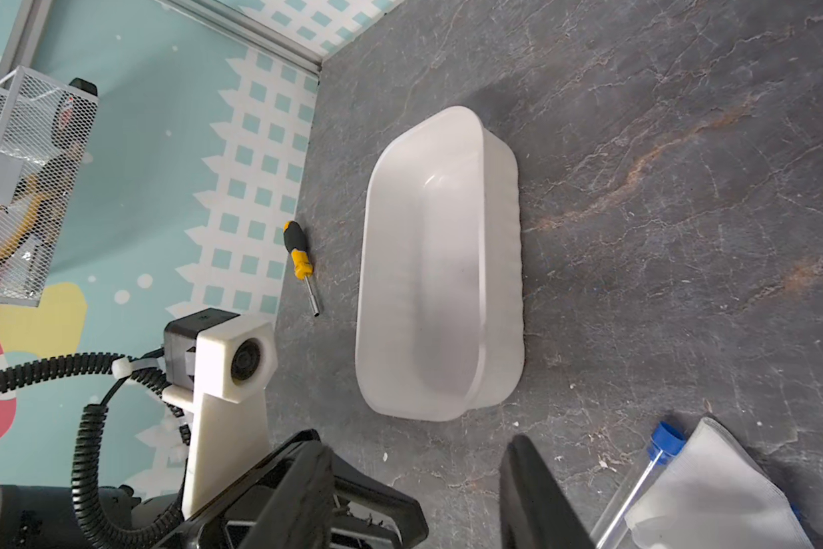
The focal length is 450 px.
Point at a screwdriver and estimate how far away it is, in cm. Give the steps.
Location: (294, 237)
Opposite edges: (290, 220), (314, 316)
Apparent span = √((314 − 290)² + (316 − 220)²) = 99 px
Physical span ≈ 16.0 cm
Distance from the camera = focal length × physical span ÷ apparent span = 450 × 16.0 ÷ 99 = 72.7 cm
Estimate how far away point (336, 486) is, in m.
0.206
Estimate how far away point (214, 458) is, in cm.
21.9
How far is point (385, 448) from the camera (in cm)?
46.7
